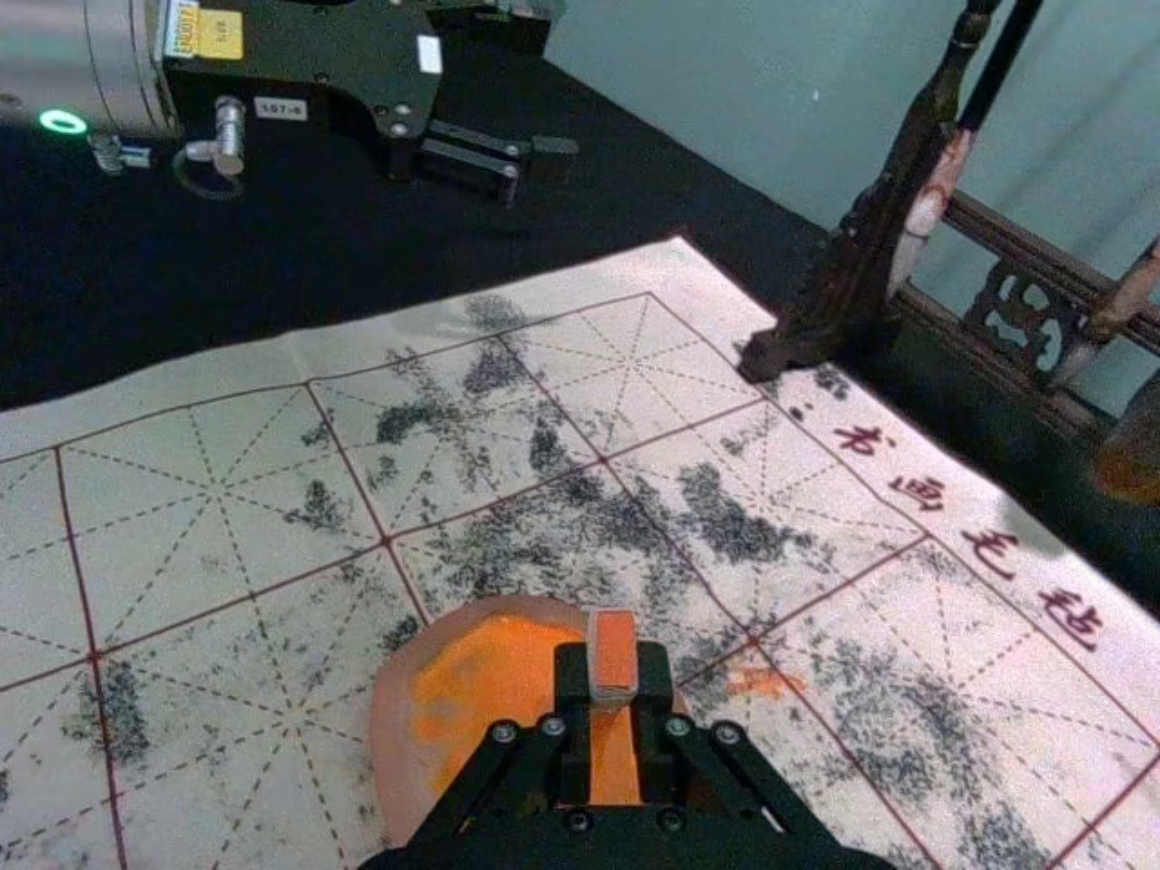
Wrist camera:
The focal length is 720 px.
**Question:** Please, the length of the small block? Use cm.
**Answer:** Roughly 1.9 centimetres.

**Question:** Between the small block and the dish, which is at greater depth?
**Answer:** The dish.

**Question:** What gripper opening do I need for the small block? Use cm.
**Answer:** Roughly 1.0 centimetres.

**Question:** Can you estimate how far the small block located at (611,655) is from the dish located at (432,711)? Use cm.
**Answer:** Roughly 8.6 centimetres.

